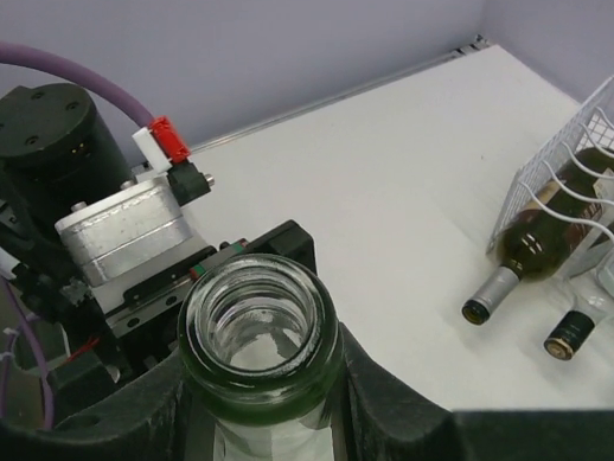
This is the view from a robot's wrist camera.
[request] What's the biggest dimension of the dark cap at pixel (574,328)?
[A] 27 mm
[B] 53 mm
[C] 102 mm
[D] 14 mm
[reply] [B]
